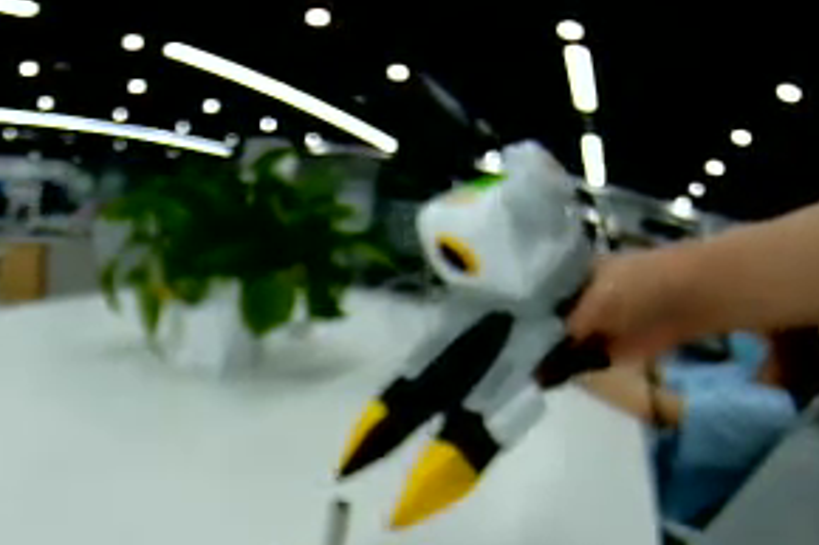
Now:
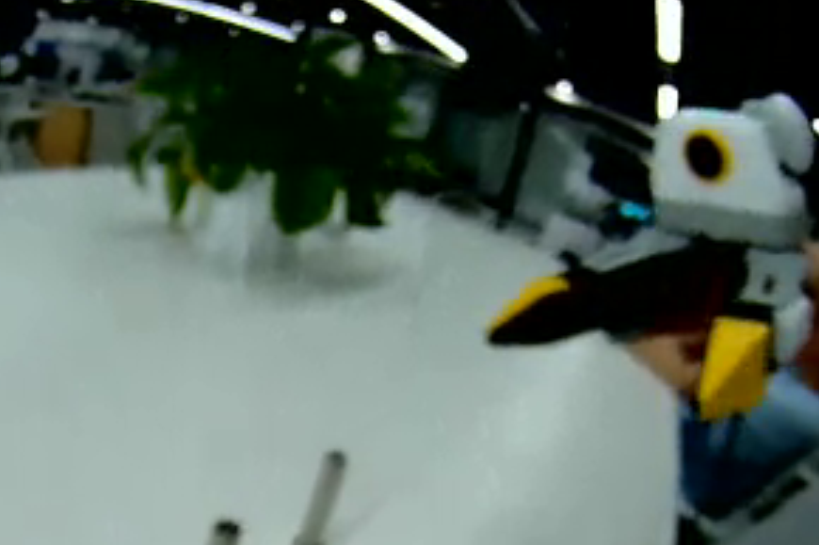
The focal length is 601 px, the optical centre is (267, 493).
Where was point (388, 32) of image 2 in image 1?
[318, 133]
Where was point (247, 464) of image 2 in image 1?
[258, 530]
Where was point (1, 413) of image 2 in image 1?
[25, 510]
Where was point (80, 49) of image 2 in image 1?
[27, 185]
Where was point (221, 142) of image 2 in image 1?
[185, 258]
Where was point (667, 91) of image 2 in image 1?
[590, 141]
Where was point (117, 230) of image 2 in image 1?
[97, 349]
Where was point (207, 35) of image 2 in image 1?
[146, 159]
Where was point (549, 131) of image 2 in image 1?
hidden
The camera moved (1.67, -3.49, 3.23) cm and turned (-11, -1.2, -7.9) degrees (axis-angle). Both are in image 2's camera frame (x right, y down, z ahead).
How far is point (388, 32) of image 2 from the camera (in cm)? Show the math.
In image 1: (318, 133)
Lens distortion: too large to triangulate
Depth by eye ~ 436.4 cm
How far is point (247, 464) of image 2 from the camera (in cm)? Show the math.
In image 1: (258, 530)
Lens distortion: small
With the camera's turn undone = (258, 530) rotated by (11, 1.2, 7.9) degrees = (274, 414)
Shift in y = 414 - 464 = -50 px
Pixels from centre = 414 - 493 = -79 px
Depth = (focal length * move down - pixels from centre * move ahead) / shift = (601 * (-3.49) - (-79) * 3.23) / (-50) = (-2097.49 - (-255.17)) / (-50) = -1842.32 / (-50) = 36.8 cm
